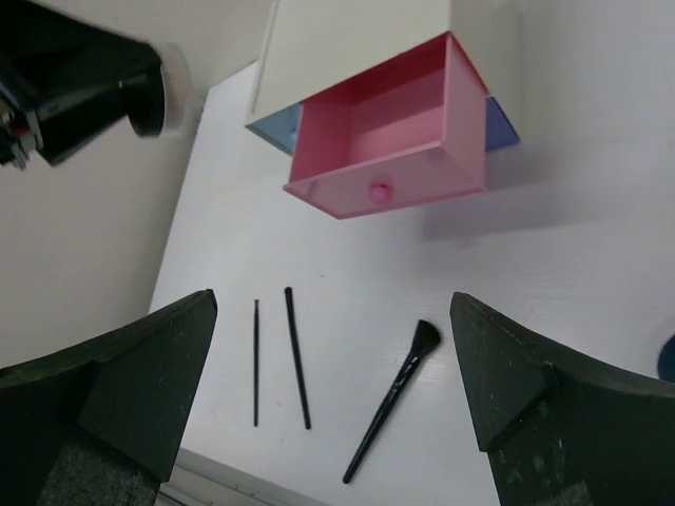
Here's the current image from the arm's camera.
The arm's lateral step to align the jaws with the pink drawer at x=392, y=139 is 4.6 centimeters to the right.
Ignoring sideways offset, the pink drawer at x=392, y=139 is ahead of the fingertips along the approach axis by 24.2 centimeters.
